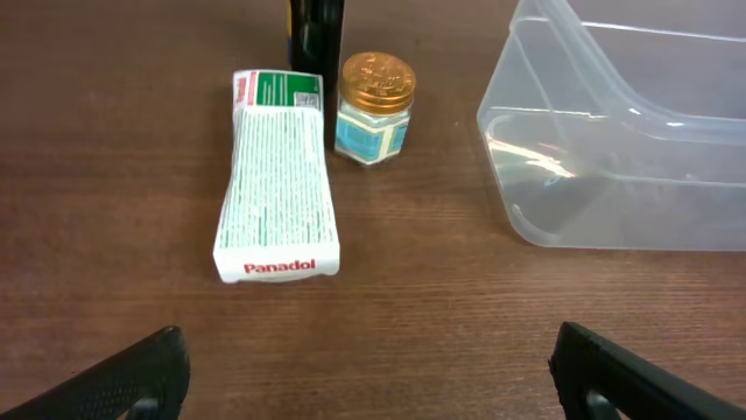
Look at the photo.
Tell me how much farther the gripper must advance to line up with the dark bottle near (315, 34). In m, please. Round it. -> 0.17 meters.
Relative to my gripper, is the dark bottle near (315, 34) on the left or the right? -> Left.
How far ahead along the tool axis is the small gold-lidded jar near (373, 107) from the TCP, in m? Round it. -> 0.12 meters.
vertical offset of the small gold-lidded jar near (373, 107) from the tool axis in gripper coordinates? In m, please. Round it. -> 0.04 meters up.
